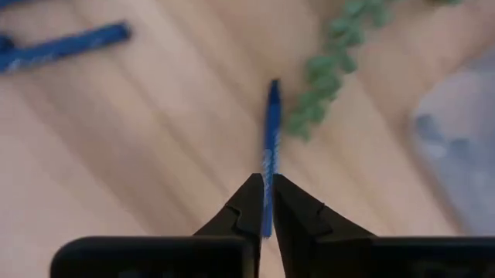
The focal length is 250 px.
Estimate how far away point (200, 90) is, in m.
0.129
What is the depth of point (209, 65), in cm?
12.7
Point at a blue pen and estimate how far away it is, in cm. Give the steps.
Position in the image: (271, 123)
Opposite edges: (266, 237), (275, 79)
Span in the image = √((275 - 266)² + (237 - 79)²) = 158 px
Physical span ≈ 8.9 cm
Distance = focal length × physical span / span in the image = 250 × 8.9 / 158 = 14.1 cm
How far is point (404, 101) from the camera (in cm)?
13.5
